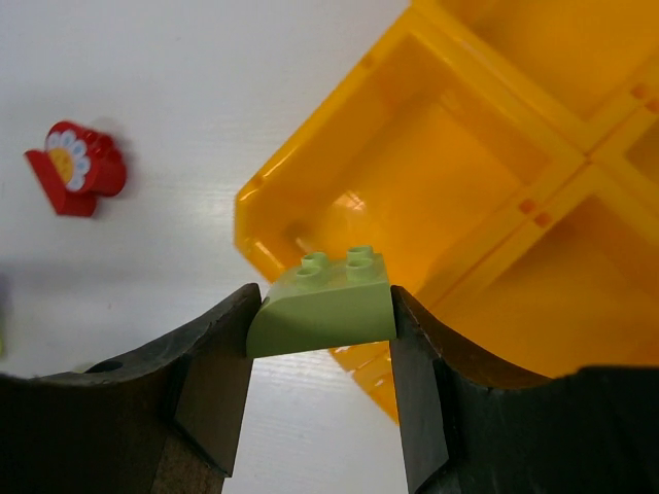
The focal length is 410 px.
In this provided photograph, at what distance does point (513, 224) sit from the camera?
7.65 inches

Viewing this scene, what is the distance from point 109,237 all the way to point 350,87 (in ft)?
0.834

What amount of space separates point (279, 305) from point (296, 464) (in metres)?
0.237

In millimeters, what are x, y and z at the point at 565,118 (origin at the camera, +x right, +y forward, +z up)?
(107, 187, 59)

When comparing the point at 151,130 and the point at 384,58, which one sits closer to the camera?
the point at 384,58

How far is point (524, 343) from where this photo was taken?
26.1 centimetres

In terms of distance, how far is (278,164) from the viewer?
224mm

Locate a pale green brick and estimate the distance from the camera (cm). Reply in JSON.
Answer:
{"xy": [324, 302], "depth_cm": 12.0}

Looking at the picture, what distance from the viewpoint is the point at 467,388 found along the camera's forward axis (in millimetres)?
61

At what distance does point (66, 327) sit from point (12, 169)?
157 millimetres

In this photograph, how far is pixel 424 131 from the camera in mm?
277

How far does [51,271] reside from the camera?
36.2 cm

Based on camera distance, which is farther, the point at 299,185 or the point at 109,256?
the point at 109,256

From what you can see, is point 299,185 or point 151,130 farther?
point 151,130

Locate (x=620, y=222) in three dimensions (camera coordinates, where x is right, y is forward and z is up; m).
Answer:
(0.132, 0.187, 0.010)

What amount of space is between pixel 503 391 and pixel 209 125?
1.046 feet

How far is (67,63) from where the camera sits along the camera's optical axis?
356 mm

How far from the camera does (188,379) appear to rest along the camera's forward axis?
8.3 centimetres
